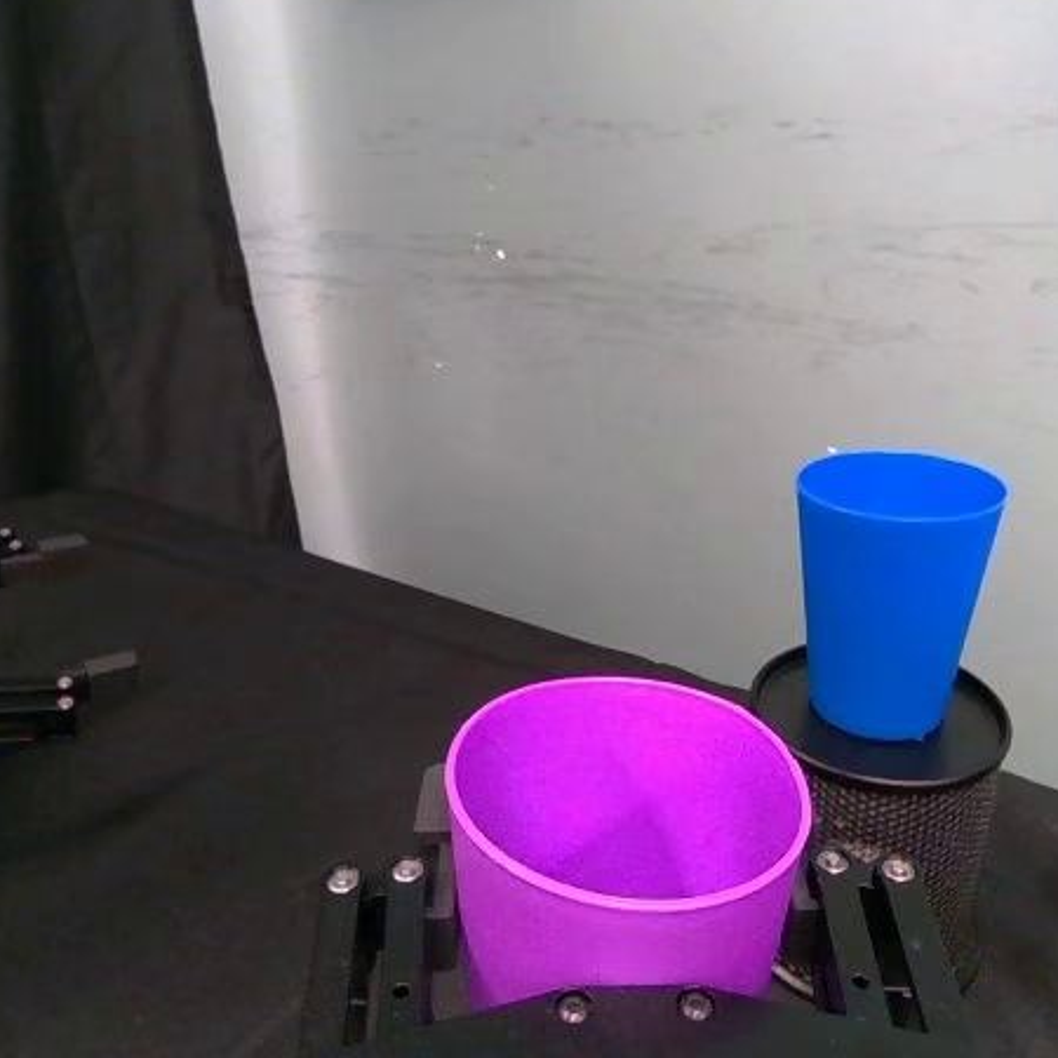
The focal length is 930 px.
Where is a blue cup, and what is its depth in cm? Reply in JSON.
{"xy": [899, 527], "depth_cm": 26.2}
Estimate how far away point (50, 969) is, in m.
0.343
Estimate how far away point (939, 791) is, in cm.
27.6
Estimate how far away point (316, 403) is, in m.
1.070
